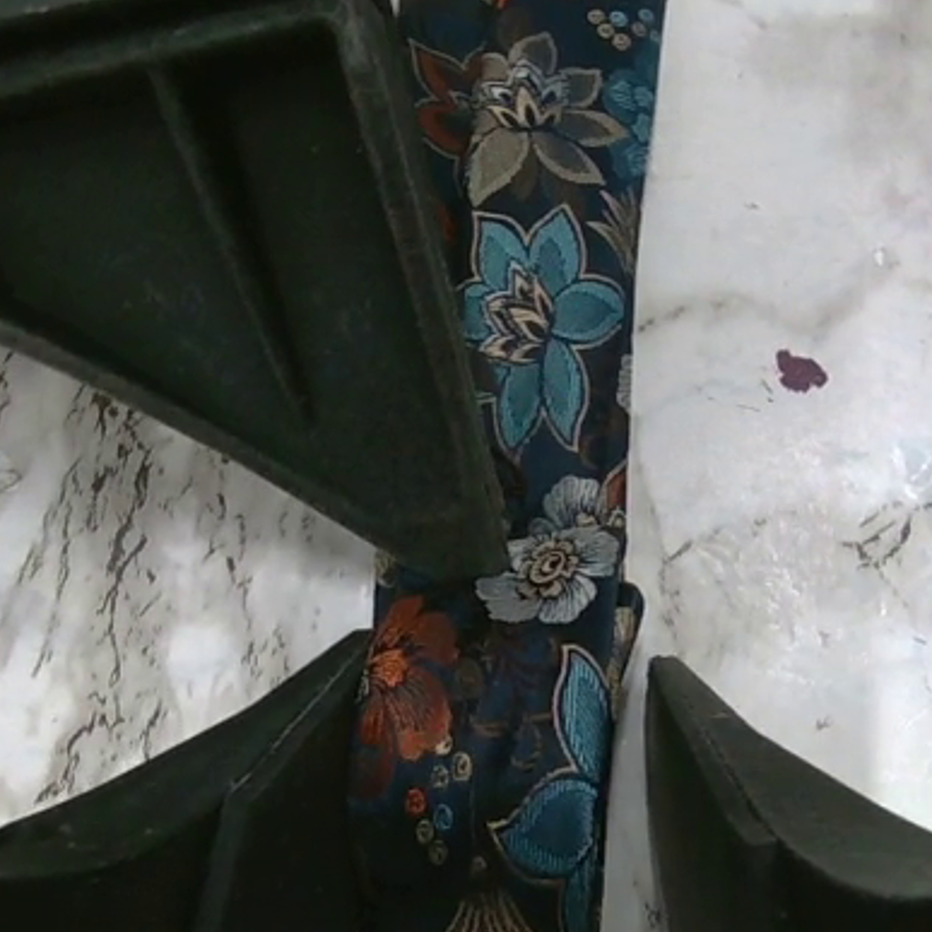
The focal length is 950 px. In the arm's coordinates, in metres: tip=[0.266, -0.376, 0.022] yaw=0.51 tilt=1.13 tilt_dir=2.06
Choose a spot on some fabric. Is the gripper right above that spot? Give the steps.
Fabric: at (480, 779)
Spot straight below the gripper: (508, 681)
Offset right in the picture ≈ -0.003 m
Offset up in the picture ≈ -0.016 m
Picture right, in the arm's axes = (cos(yaw), sin(yaw)) = (cos(0.51), sin(0.51)) = (0.873, 0.488)
Picture up, in the arm's axes = (-sin(yaw), cos(yaw)) = (-0.488, 0.873)
Move = offset right · picture right + offset up · picture up = -0.003 · (0.873, 0.488) + (-0.016) · (-0.488, 0.873) = (0.005, -0.015) m
Target = tip + move = (0.266, -0.376) + (0.005, -0.015) = (0.271, -0.391) m
Distance to move = √(0.005² + (-0.015)²) = 0.016 m
Lined up (within 0.02 m)? 0.016 < 0.02, so yes
